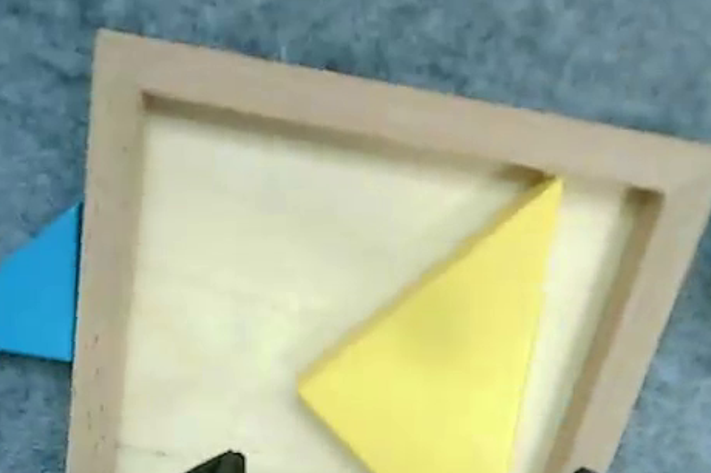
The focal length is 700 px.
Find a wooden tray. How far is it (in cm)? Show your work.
Pixel: (110, 280)
Endpoints: (79, 293), (633, 398)
Size in the image = sqrt((633 - 79)^2 + (398 - 293)^2) = 564 px
Actual size ≈ 12.1 cm
Distance = focal length * actual size / size in the image = 700 * 12.1 / 564 = 15.0 cm
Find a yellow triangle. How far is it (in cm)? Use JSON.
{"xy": [459, 390], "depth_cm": 15.1}
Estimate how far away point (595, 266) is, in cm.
14.5
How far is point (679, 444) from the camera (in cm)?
16.2
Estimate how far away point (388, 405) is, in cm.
15.3
